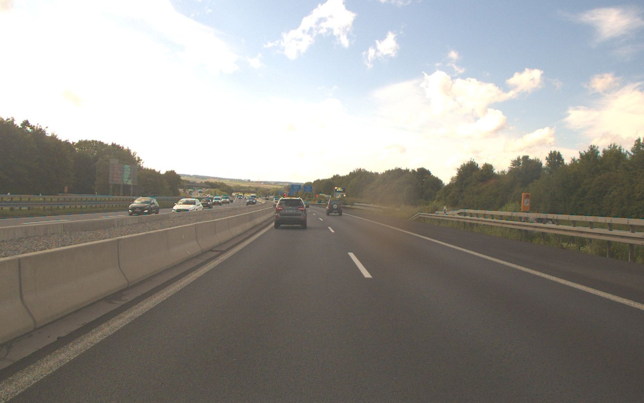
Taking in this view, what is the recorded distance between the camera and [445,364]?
557 cm

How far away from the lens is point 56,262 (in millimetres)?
7849

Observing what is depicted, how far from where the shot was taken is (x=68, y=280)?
26.8ft

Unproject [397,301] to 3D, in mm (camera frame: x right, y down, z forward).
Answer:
(1200, 1510, 9221)

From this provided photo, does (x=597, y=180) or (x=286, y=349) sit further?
(x=597, y=180)

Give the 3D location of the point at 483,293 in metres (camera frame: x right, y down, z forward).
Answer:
(2.72, 1.47, 9.79)

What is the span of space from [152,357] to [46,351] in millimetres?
1071

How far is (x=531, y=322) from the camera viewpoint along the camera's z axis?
7.55 metres

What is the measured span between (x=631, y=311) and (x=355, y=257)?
8.61 meters

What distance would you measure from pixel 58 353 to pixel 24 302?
1489mm

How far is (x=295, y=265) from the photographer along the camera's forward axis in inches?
555

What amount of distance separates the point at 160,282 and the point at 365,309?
185 inches

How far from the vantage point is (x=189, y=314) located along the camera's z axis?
7904 mm

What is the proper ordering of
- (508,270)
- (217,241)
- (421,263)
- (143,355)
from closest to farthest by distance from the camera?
(143,355) → (508,270) → (421,263) → (217,241)

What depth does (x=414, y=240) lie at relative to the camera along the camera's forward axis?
23.5m

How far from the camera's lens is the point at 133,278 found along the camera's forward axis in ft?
34.9

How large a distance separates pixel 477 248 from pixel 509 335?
12.8m

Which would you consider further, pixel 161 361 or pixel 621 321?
pixel 621 321

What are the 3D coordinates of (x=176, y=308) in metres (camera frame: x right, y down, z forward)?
(-2.09, 1.46, 8.31)

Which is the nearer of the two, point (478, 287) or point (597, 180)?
point (478, 287)

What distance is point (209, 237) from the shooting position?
19.3m

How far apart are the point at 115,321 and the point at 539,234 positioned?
2175 cm

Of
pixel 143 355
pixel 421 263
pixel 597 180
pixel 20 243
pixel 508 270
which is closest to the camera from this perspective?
pixel 143 355
